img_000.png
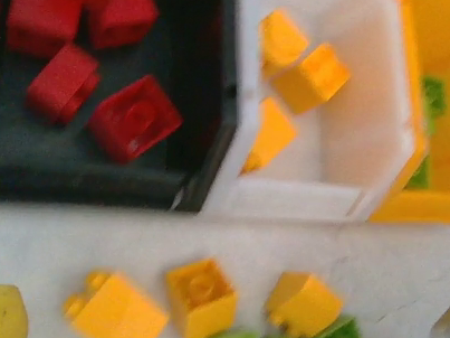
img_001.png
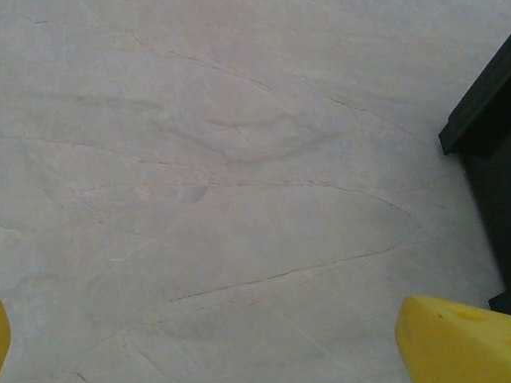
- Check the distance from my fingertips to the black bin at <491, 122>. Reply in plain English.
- About 16.8 centimetres.
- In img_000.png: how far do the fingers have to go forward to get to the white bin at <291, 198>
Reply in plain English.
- Roughly 15.5 centimetres ahead of the tips.
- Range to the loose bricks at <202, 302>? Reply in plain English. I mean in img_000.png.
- About 24.3 centimetres.
